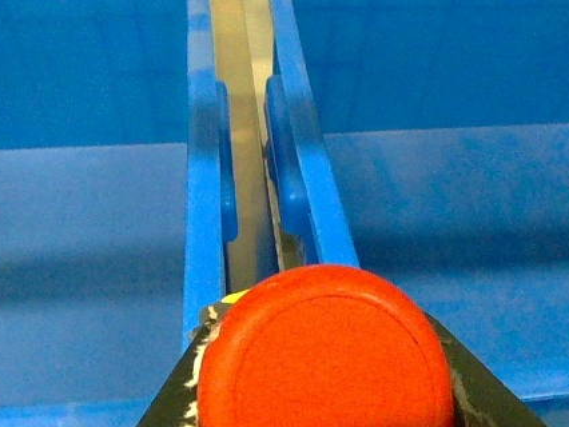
1. Please estimate how far pixel (453, 71) lies from pixel (428, 304).
(A) 40 mm
(B) 68 mm
(C) 203 mm
(D) 118 mm
C
2. Can you tell how far the red button at pixel (325, 392) is from the camera?
(A) 70 mm
(B) 36 mm
A
3. I want the depth gap: how far behind pixel (545, 386) is pixel (453, 71)?
(A) 153 mm
(B) 281 mm
B
4. depth from camera for pixel (62, 214)
(A) 210 mm
(B) 1798 mm
(C) 879 mm
(D) 429 mm
D
5. Is pixel (318, 174) nearer the camera than pixel (20, 216) is?
(A) No
(B) Yes
B
6. What is the direct line distance between pixel (82, 260) and the red button at pixel (325, 392)?
(A) 370 mm
(B) 635 mm
A
